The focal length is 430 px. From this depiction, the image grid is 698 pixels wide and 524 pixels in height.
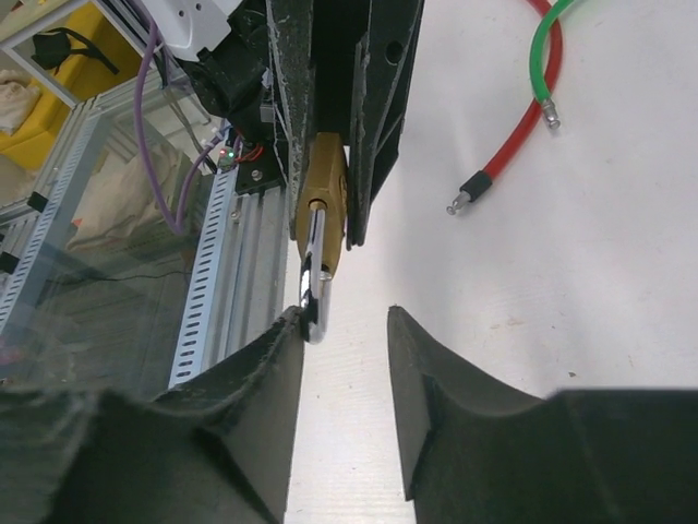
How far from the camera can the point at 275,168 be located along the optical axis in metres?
0.513

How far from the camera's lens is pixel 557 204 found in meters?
0.350

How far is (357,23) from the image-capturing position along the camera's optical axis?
0.188 metres

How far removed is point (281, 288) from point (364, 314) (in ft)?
0.327

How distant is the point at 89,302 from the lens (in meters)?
0.584

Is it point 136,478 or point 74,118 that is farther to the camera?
point 74,118

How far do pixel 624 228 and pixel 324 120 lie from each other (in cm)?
24.7

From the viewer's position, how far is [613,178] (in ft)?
1.124

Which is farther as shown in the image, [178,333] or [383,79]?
[178,333]

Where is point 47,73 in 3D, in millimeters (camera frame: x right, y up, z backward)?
(-1485, 936, -2058)

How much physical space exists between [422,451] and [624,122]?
393 mm

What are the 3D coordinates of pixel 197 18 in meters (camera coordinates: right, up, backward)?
(-0.147, 0.237, -0.404)

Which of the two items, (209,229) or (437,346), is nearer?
(437,346)

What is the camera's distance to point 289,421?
0.112m

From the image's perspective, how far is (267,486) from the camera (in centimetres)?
8.5

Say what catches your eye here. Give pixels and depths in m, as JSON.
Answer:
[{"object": "silver shackle", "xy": [313, 295], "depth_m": 0.135}]

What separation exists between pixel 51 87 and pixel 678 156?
2.595 meters

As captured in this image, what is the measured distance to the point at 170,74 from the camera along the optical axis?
0.769 meters
